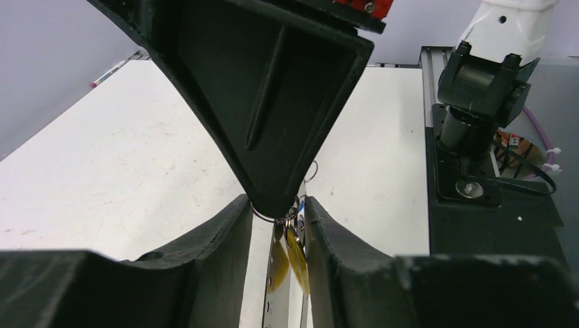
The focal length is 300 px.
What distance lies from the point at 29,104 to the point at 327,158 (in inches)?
23.91

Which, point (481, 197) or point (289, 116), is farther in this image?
point (481, 197)

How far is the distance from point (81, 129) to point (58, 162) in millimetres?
90

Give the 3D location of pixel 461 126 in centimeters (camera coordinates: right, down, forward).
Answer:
(21.6, -5.2, 36.4)

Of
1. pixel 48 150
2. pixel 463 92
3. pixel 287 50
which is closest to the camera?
pixel 287 50

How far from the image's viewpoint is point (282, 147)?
0.10 meters

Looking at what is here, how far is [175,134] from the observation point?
1.688 ft

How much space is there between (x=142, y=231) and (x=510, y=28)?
18.09 inches

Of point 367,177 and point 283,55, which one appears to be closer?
point 283,55

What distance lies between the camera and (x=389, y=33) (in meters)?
0.61

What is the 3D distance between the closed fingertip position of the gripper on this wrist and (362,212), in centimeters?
23.8

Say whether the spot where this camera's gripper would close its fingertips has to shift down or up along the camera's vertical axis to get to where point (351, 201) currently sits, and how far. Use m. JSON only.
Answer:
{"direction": "down", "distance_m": 0.026}

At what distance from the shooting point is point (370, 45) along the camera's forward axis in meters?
0.07

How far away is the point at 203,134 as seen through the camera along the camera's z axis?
505mm

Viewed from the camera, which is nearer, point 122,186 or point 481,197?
point 481,197

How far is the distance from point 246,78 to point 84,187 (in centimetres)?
46.6

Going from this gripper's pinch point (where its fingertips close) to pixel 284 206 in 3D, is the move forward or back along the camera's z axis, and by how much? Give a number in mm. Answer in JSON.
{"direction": "back", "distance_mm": 30}

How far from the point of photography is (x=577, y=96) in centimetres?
47.0

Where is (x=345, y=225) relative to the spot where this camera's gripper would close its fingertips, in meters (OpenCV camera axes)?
(0.075, 0.053, 0.204)

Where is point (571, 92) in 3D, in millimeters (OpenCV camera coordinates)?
(465, -123, 478)

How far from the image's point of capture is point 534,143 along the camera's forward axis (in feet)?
1.35

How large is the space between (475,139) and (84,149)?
0.61 m

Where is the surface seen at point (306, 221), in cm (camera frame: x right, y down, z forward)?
(0.8, 2.3, 12.8)

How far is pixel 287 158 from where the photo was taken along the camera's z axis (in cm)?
10.6

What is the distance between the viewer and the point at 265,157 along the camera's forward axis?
0.11 metres

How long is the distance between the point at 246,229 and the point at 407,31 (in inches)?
24.06

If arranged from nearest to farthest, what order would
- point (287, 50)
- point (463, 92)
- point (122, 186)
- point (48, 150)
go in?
1. point (287, 50)
2. point (463, 92)
3. point (122, 186)
4. point (48, 150)
